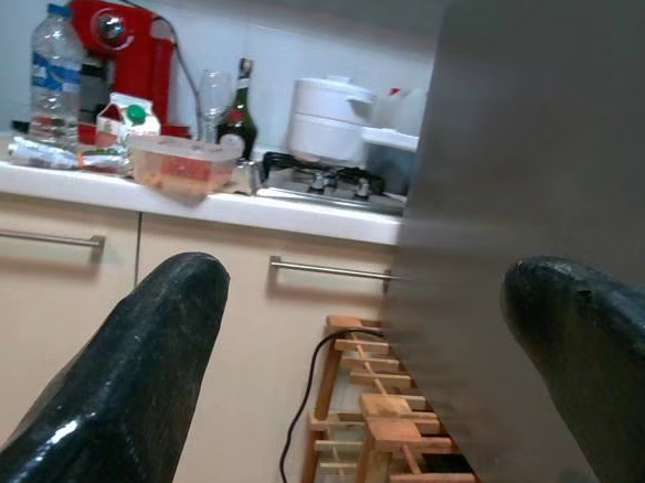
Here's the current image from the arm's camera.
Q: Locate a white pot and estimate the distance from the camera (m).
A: [331, 114], 0.917 meters
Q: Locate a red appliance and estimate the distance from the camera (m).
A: [125, 53], 0.855 meters
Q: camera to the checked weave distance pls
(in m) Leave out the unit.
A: No checked weave in view
